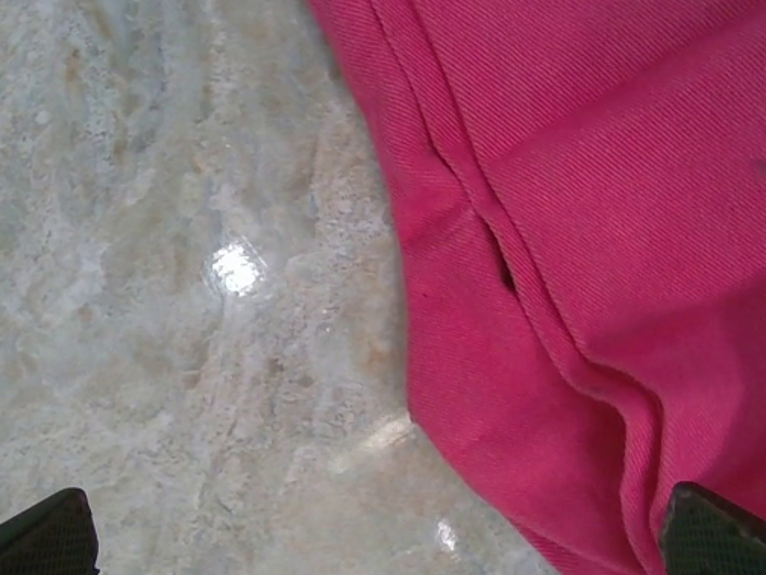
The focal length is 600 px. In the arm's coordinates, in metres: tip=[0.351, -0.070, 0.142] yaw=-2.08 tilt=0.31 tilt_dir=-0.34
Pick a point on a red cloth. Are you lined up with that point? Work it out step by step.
Red cloth: at (610, 128)
Where the gripper would land: (395, 342)
Error right in the image ~ 0.067 m
Error up in the image ~ 0.074 m
Image right, in the arm's axes = (cos(yaw), sin(yaw)) = (cos(-2.08), sin(-2.08)) = (-0.487, -0.873)
Image up, in the arm's axes = (-sin(yaw), cos(yaw)) = (0.873, -0.487)
Move = error right * image right + error up * image up = 0.067 * (-0.487, -0.873) + 0.074 * (0.873, -0.487) = (0.032, -0.095) m
New position = tip + move = (0.351, -0.070) + (0.032, -0.095) = (0.383, -0.165) m
Distance to move = sqrt(0.032**2 + (-0.095)**2) = 0.100 m
Lined up (within 0.02 m)? 0.100 >= 0.02, so no
